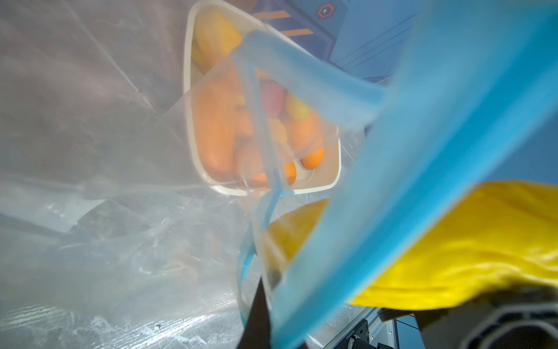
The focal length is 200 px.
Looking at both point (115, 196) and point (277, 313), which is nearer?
point (277, 313)

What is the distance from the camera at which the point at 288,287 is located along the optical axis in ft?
0.253

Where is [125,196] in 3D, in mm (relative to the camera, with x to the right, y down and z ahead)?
(-196, 31, 259)

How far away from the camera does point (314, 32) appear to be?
19.72 inches

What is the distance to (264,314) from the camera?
6.7 centimetres

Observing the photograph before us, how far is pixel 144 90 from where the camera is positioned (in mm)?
285

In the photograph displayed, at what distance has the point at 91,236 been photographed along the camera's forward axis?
234 mm

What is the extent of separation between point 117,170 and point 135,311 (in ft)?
0.570

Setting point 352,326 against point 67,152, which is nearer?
point 67,152

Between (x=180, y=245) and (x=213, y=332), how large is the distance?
0.147 m

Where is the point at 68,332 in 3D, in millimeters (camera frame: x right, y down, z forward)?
(-226, 167, 215)

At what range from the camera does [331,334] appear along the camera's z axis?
50.6 centimetres

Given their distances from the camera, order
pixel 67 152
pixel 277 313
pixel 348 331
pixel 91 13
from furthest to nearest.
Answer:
pixel 348 331 > pixel 91 13 > pixel 67 152 > pixel 277 313

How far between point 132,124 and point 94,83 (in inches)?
2.38

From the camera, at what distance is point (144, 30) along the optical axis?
294 millimetres

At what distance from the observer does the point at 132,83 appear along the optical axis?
277mm

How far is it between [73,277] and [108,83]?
226mm

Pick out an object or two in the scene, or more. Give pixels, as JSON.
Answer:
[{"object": "mango", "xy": [468, 242]}]
